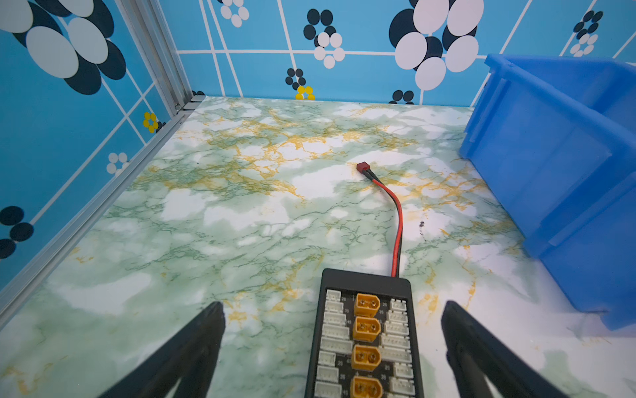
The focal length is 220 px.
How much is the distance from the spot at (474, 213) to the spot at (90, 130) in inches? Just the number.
18.8

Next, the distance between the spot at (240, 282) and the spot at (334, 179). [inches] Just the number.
5.7

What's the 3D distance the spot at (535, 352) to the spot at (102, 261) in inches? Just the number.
13.8

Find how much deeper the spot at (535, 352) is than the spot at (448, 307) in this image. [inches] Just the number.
2.8

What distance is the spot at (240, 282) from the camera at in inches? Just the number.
7.3

